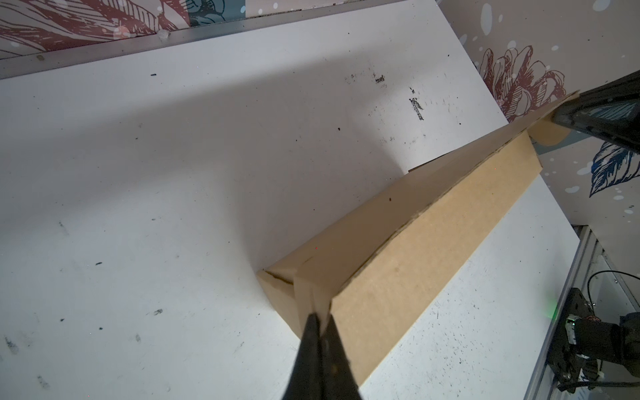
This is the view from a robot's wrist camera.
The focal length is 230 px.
How far does the arm still need to advance before the fingertips are even with the plain brown cardboard box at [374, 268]?
Answer:
1.3 inches
How far do I shift left or right to line up with the plain brown cardboard box?
Answer:
1.3 inches right
